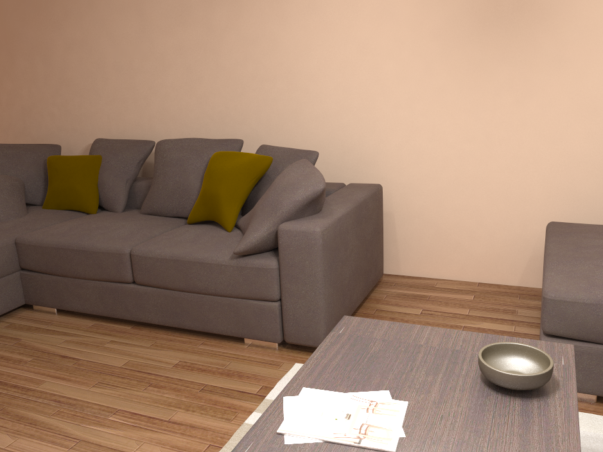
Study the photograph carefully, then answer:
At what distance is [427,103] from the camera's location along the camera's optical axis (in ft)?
13.2

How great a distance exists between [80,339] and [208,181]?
4.26 ft

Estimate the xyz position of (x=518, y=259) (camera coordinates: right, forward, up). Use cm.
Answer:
(153, 404, -23)

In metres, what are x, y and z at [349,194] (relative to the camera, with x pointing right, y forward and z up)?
(0.32, 3.76, 0.21)

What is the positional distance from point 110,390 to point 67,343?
731mm

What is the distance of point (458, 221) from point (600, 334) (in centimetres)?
170

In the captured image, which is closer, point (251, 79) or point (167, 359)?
point (167, 359)

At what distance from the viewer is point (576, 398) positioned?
1708mm

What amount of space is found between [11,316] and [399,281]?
9.16 ft

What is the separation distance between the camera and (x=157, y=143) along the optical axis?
445 cm

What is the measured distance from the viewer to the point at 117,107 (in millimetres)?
5068

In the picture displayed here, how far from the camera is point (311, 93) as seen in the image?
14.2 ft

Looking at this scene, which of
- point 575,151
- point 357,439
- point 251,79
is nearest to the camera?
point 357,439

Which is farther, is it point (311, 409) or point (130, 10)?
point (130, 10)

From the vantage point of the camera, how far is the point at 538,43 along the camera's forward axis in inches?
144

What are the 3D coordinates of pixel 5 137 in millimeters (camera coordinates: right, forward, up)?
(-2993, 5704, 899)

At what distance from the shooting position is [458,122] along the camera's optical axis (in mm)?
3960

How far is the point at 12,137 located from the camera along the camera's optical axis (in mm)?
5668

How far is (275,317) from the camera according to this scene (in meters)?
3.22

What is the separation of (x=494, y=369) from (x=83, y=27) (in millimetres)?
4652

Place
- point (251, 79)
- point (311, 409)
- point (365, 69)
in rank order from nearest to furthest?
1. point (311, 409)
2. point (365, 69)
3. point (251, 79)

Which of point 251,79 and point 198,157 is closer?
point 198,157

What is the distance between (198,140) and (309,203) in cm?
152
